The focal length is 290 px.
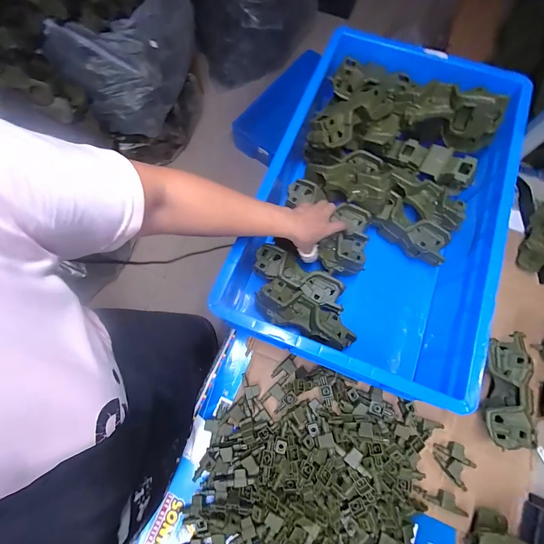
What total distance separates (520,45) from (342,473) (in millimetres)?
1919

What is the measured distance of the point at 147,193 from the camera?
304 mm

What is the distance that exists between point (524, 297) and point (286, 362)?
0.518 m

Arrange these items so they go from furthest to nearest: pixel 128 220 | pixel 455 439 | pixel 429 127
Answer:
1. pixel 429 127
2. pixel 455 439
3. pixel 128 220

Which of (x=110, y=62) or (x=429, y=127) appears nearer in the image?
(x=429, y=127)

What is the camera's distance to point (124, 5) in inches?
41.55

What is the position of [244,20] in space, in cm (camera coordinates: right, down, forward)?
(-13.6, -122.4, 145.7)

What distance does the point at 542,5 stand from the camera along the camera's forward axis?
52.01 inches

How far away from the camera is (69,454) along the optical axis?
6.45 inches

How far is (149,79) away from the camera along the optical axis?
1089mm

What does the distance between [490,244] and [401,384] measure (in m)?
0.294

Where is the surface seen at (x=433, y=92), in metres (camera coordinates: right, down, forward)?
(0.303, -0.336, 0.567)

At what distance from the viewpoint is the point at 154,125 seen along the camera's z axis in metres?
1.258

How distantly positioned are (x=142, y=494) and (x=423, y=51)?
33.98 inches

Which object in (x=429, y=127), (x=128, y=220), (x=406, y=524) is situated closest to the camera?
(x=128, y=220)

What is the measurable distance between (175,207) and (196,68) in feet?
4.832

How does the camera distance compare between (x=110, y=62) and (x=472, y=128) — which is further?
(x=110, y=62)

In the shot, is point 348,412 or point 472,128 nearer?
point 348,412

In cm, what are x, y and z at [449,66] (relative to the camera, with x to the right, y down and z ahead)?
(35.5, -41.1, 60.7)

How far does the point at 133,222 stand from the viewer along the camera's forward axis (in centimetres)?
26.6

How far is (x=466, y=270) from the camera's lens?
19.99 inches

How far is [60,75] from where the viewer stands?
1.011m

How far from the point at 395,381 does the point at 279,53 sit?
1768 mm
